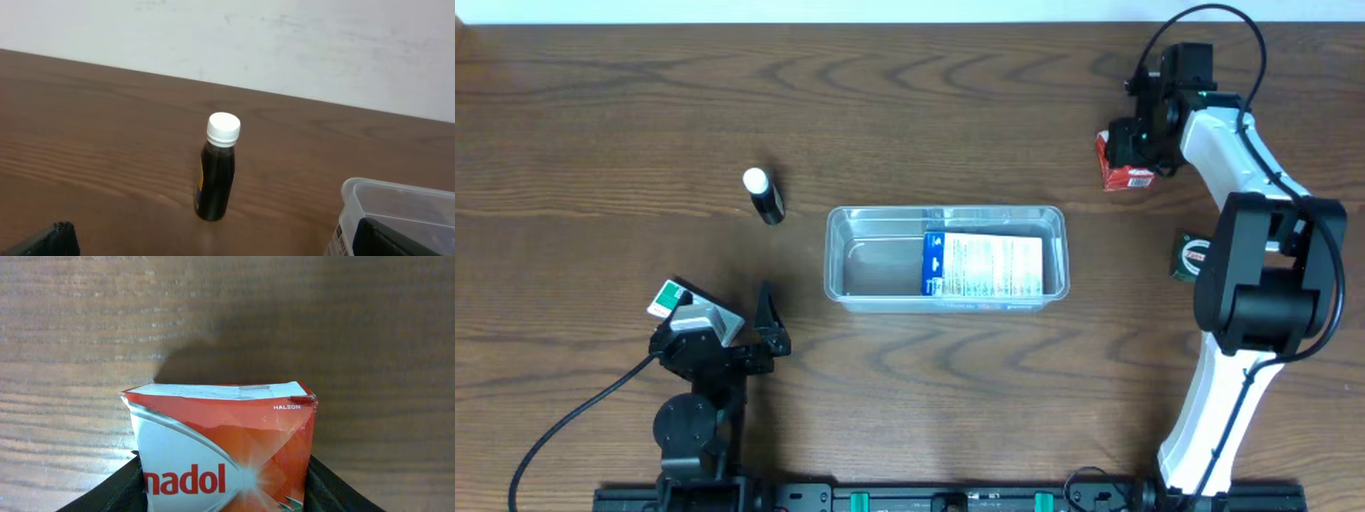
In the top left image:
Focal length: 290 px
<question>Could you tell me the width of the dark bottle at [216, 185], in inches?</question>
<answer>1.3</answer>
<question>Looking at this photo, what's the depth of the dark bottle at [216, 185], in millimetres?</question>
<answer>282</answer>
